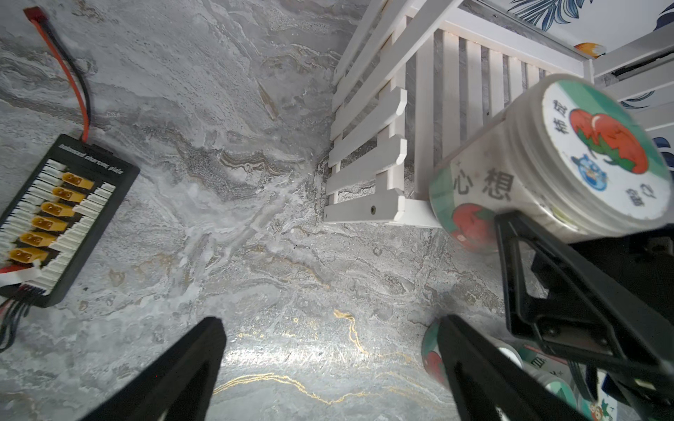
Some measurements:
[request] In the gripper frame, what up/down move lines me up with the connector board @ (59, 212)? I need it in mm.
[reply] Down: 22 mm
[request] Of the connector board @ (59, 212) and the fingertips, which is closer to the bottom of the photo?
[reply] The fingertips
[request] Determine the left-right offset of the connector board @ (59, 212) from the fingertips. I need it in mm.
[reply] Left: 251 mm
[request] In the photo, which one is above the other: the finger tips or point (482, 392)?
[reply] The finger tips
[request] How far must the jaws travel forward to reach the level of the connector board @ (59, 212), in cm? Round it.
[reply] Around 13 cm
